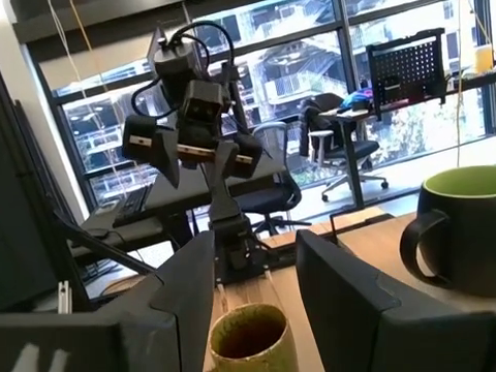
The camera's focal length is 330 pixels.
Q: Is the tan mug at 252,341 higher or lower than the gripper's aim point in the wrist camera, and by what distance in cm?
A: 30.2 cm down.
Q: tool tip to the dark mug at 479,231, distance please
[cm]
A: 26.4 cm.
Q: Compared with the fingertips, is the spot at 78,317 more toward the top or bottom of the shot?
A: Bottom.
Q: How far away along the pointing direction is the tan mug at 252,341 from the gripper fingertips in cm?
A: 25.4 cm.
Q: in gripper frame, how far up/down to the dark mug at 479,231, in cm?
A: 7.8 cm down.
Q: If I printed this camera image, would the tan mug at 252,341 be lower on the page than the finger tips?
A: Yes.
